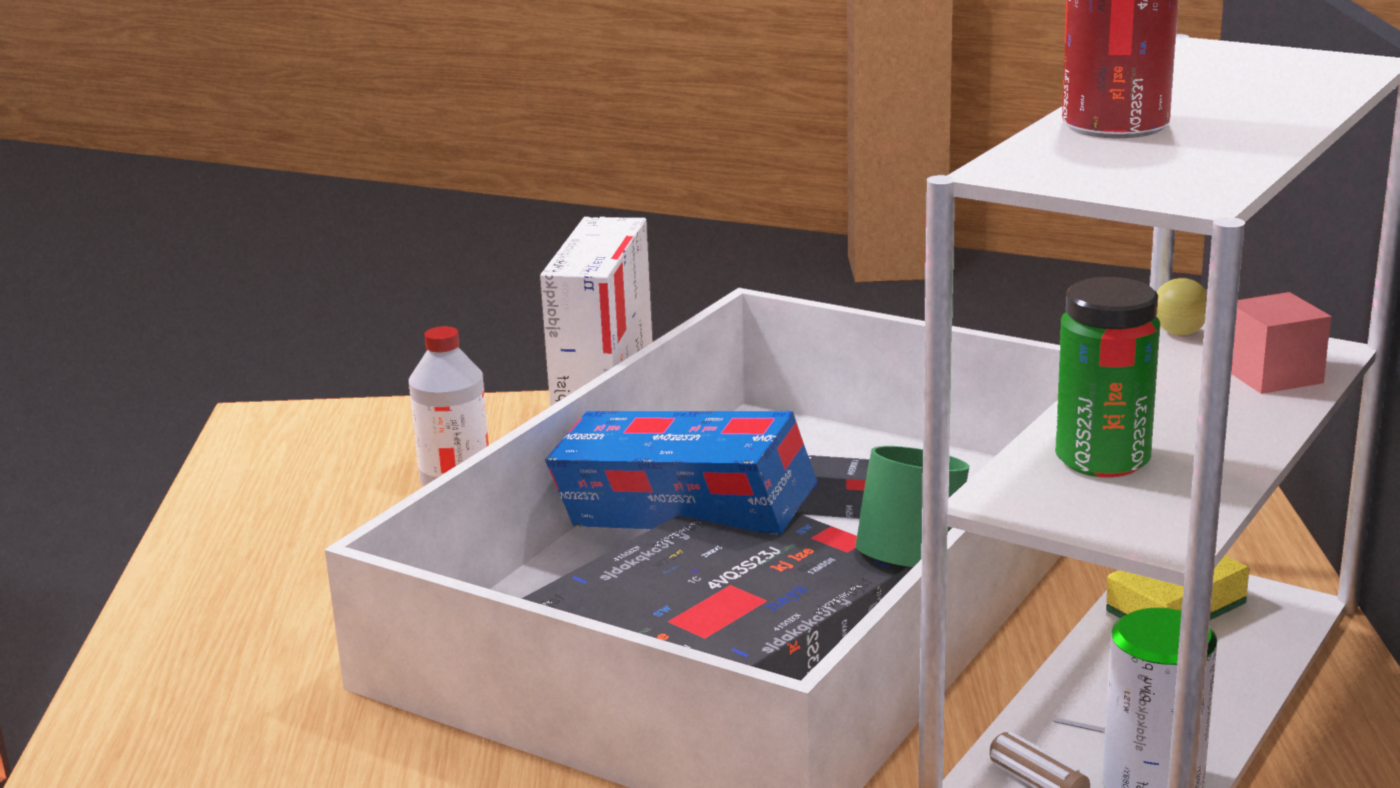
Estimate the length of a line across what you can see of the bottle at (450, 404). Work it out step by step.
Real size ~ 6.5 cm
Opposite edges: (412, 408), (484, 401)
Size in the image = sqrt((484 - 412)**2 + (408 - 401)**2) = 72 px
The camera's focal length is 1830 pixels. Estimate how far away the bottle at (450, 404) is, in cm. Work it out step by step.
Depth = focal length * real size / size in the image = 1830 * 6.5 / 72 = 165.2 cm
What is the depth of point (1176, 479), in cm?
116.7
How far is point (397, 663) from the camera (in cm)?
134.4
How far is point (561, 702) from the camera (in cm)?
126.6
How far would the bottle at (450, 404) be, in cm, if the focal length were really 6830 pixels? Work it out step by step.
Depth = focal length * real size / size in the image = 6830 * 6.5 / 72 = 616.6 cm
